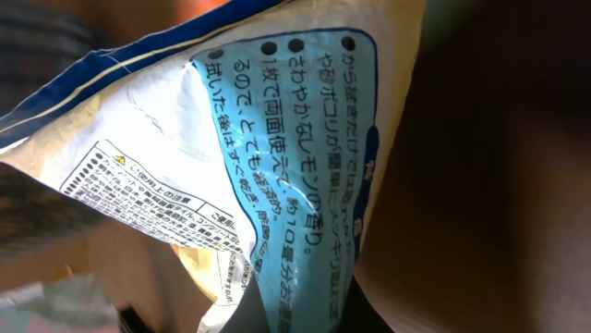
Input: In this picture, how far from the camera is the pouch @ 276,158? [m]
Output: Around 0.068 metres.
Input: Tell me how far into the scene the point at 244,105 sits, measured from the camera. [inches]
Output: Around 2.8 inches.
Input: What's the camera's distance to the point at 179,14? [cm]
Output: Around 31.2 centimetres.
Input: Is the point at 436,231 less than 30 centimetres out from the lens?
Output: Yes.
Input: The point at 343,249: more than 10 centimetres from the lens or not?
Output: No.
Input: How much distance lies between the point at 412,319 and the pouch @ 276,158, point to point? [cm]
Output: Around 15.0 centimetres.
